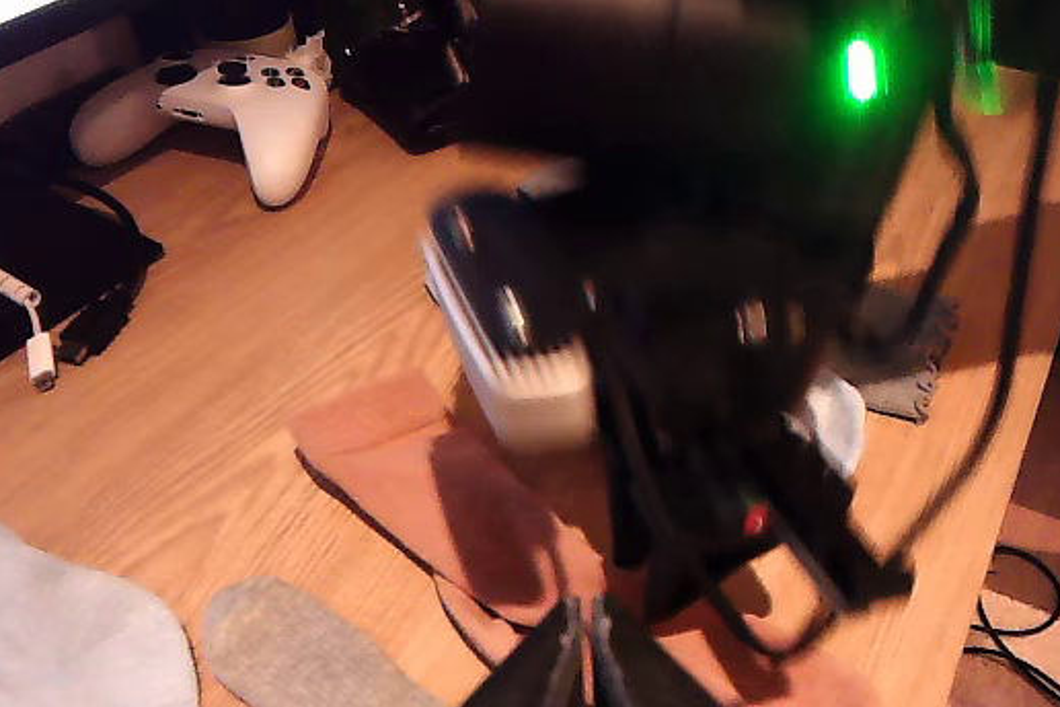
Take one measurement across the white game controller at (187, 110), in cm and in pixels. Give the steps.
Actual size ~ 13.5 cm
Edge pixels: (100, 90), (318, 141)
Size in pixels = sqrt((318 - 100)**2 + (141 - 90)**2) = 224 px
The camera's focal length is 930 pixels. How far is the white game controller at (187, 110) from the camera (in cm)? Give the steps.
Distance from the camera = focal length * actual size / size in pixels = 930 * 13.5 / 224 = 56.0 cm
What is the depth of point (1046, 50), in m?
1.31
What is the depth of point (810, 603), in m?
0.35
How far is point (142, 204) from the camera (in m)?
0.54
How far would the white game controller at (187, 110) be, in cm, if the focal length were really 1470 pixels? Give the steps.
Distance from the camera = focal length * actual size / size in pixels = 1470 * 13.5 / 224 = 88.6 cm
